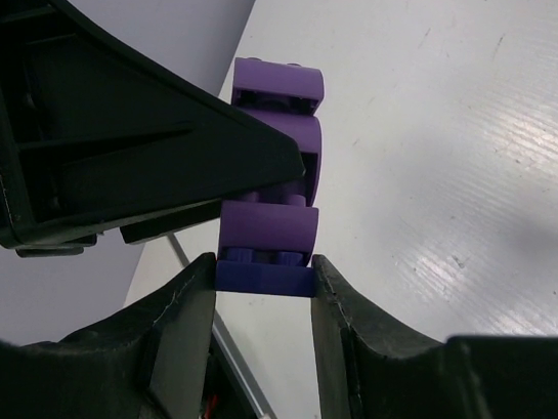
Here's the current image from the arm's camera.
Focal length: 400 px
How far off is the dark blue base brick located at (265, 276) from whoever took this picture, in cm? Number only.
13.1
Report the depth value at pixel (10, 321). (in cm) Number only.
63.7
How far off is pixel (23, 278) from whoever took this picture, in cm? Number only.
62.5
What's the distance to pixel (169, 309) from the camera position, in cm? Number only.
9.2
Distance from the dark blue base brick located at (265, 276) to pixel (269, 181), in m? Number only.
0.031
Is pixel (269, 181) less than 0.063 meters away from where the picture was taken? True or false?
false
